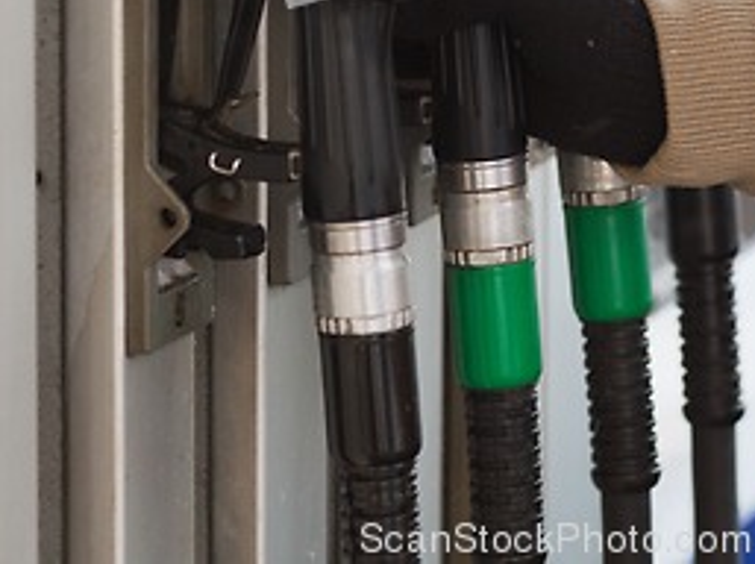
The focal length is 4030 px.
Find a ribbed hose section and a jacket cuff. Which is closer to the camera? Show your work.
Ribbed hose section: pixel (709, 342), depth ≈ 222.7 cm
Jacket cuff: pixel (732, 83), depth ≈ 200.6 cm
Comparison: 200.6 < 222.7
Closer: jacket cuff
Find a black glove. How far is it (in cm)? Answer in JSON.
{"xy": [565, 45], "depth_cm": 197.6}
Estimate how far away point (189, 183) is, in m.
2.011
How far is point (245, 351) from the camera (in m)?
2.083
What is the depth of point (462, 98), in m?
1.981
